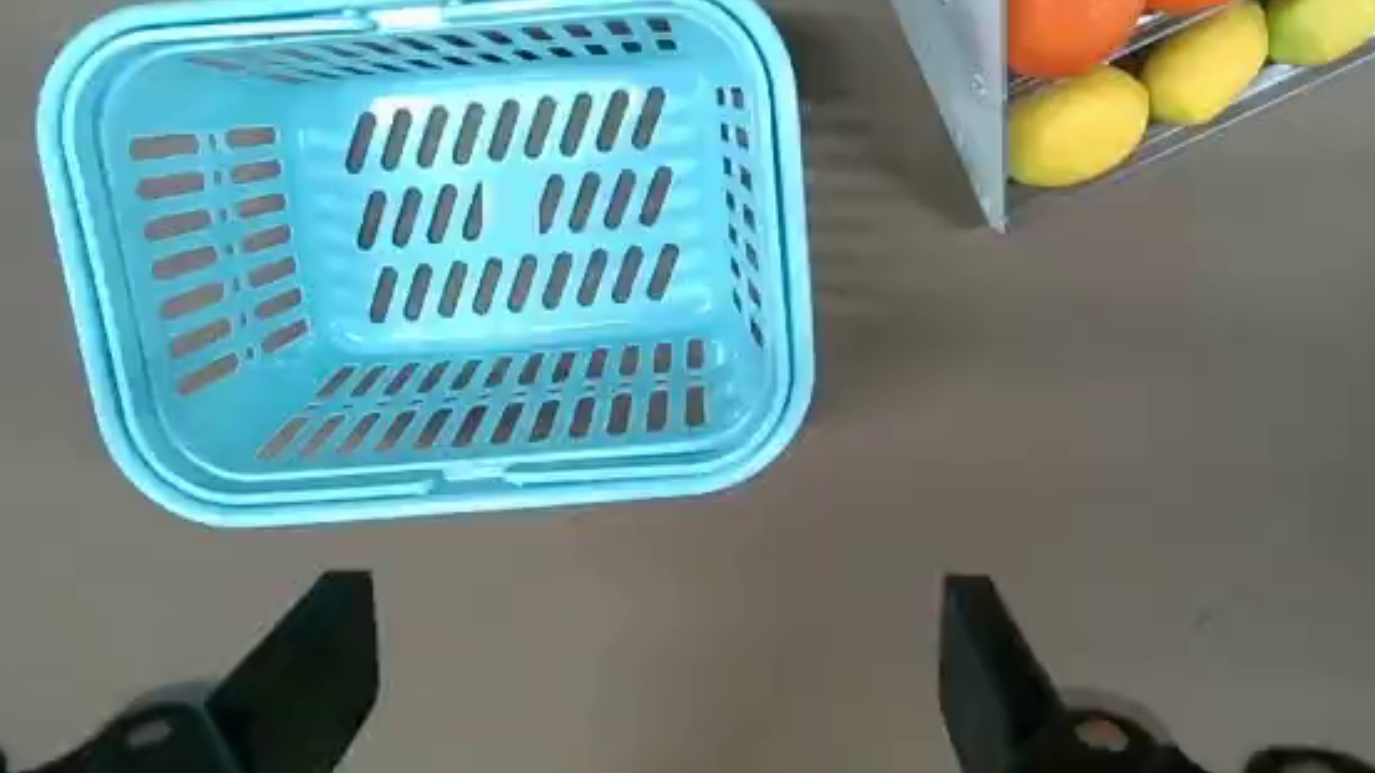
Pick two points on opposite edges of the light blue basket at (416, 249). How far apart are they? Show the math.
True size ≈ 31.7 cm
Opposite edges: (69, 275), (800, 218)
Apparent size = √((800 − 69)² + (275 − 218)²) = 733 px
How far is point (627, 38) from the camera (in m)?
0.49
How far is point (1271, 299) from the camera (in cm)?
60.7
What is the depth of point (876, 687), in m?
0.66
